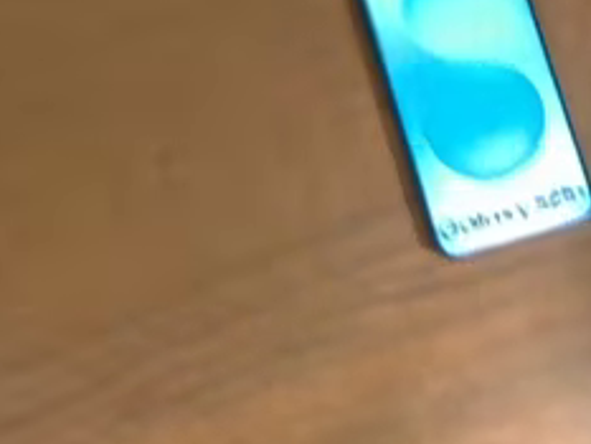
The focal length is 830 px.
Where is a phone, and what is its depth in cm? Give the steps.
Position in the image: (488, 138)
Endpoints: (390, 93), (543, 45)
Span in pixels = √((543 - 390)² + (93 - 45)²) = 160 px
Real span ≈ 7.4 cm
Distance = focal length × real span / span in pixels = 830 × 7.4 / 160 = 38.4 cm
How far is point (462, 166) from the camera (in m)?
0.366
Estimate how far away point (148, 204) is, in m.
0.360
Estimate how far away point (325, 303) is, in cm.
35.9
